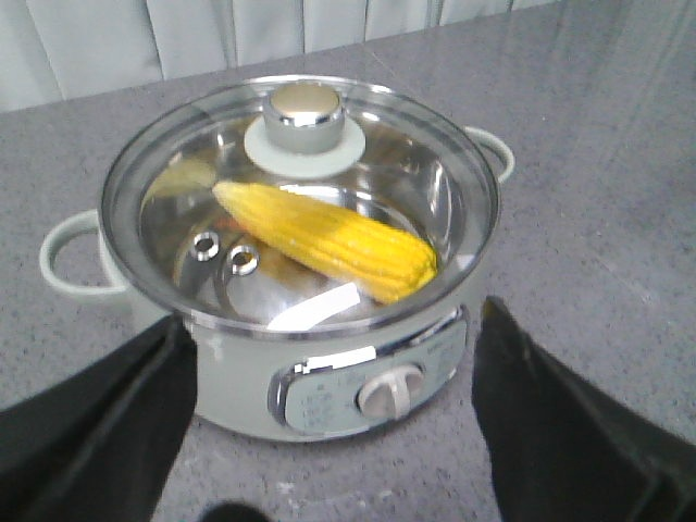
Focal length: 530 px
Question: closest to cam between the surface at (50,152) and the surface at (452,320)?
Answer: the surface at (452,320)

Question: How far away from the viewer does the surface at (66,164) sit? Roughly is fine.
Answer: 0.55 m

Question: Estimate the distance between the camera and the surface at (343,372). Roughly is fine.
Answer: 0.27 m

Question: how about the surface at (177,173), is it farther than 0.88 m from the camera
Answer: no

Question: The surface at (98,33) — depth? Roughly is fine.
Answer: 0.59 m

